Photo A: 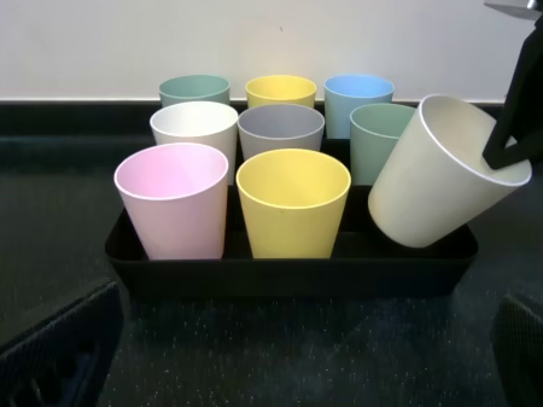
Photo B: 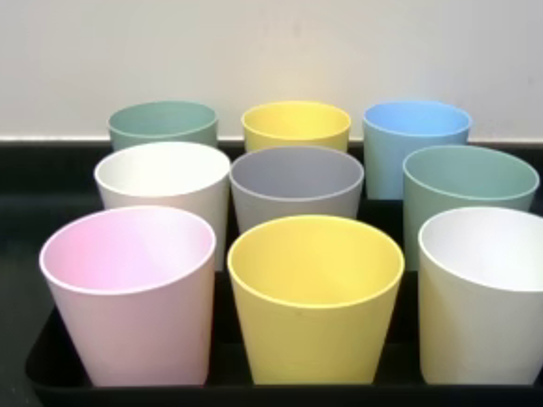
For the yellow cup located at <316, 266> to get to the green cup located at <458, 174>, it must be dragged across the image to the right.
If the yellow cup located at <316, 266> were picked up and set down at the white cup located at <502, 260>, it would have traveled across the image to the right.
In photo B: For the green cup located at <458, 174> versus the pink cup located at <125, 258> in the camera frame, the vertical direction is up.
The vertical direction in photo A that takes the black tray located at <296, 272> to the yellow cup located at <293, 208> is up.
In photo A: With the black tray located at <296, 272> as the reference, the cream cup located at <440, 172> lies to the right in the picture.
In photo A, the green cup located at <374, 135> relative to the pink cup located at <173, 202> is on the right.
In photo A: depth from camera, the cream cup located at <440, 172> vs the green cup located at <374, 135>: closer
